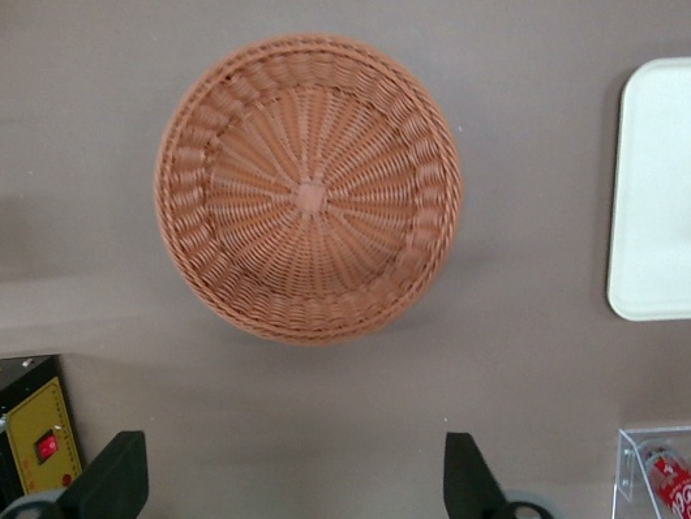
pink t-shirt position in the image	Not in view
